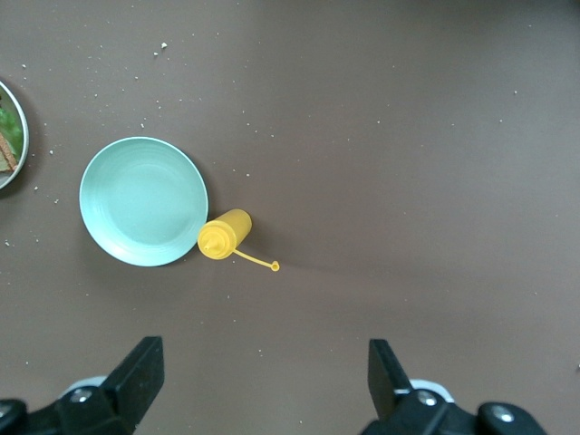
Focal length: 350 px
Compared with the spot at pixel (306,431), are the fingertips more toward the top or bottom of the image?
The fingertips are nearer the top of the image than the spot at pixel (306,431).
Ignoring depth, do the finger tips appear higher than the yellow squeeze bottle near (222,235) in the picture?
No.
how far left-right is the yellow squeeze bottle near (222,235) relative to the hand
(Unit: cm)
Should be 6.8 cm to the left.
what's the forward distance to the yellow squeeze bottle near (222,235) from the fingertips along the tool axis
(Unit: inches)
The yellow squeeze bottle near (222,235): 9.8 in.
